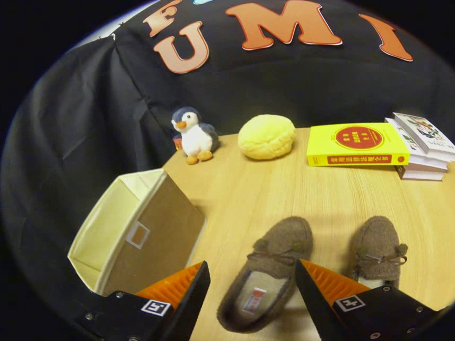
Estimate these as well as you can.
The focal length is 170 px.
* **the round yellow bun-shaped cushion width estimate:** 15.7 centimetres
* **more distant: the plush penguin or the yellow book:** The plush penguin
